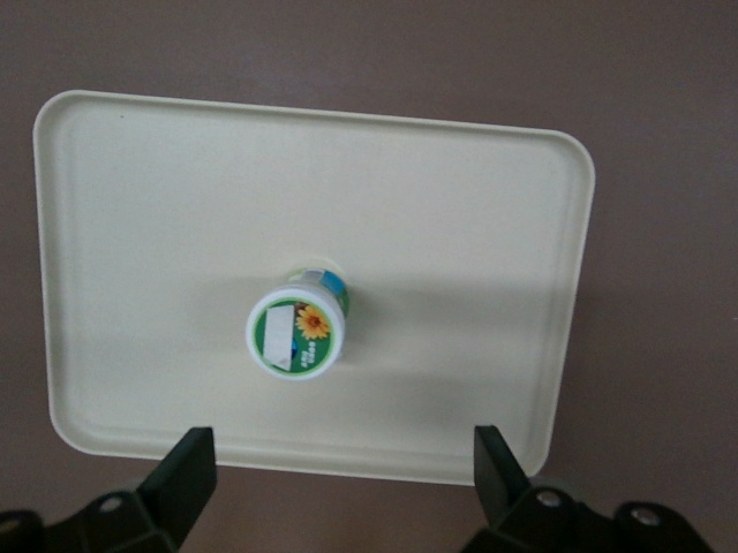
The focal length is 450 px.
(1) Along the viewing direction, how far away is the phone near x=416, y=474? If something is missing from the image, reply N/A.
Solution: N/A
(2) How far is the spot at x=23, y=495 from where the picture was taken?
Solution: Roughly 36.1 centimeters.
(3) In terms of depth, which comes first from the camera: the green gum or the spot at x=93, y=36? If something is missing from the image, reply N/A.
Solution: The green gum.
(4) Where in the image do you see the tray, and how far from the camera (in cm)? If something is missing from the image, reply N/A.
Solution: x=140, y=186, 31.4 centimeters
